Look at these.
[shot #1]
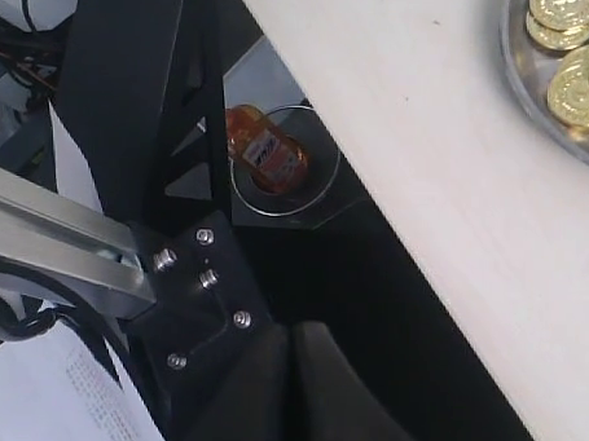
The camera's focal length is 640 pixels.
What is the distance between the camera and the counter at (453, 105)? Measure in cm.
35.4 centimeters
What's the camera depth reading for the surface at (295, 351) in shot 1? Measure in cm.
10.4 centimeters
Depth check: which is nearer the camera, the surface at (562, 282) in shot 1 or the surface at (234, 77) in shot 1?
the surface at (562, 282) in shot 1
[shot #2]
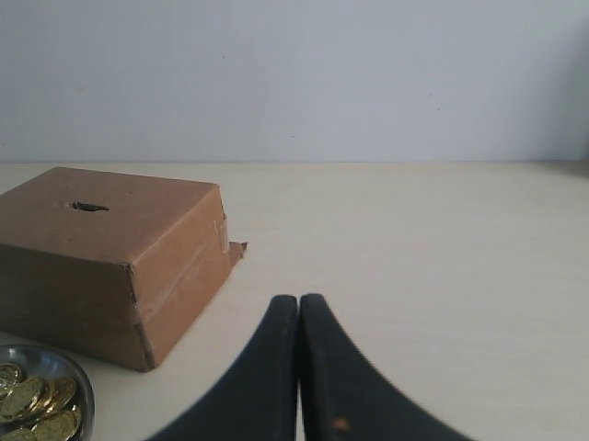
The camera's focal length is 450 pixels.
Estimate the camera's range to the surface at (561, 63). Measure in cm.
60.8 centimeters
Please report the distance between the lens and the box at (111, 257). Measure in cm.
33.0 centimeters
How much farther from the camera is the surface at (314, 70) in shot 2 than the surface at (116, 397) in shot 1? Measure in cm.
22.2 centimeters
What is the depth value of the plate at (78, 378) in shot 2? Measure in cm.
35.8 centimeters
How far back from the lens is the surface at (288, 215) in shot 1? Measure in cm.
138.6 centimeters
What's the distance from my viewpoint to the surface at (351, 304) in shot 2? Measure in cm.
43.5 centimeters
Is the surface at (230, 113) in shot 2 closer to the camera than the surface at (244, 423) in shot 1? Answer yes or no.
no
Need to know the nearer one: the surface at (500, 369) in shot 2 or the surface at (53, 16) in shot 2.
the surface at (500, 369) in shot 2
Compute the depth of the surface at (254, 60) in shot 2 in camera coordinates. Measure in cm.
67.0 centimeters
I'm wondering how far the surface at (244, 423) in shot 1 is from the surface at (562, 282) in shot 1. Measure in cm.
26.1 centimeters
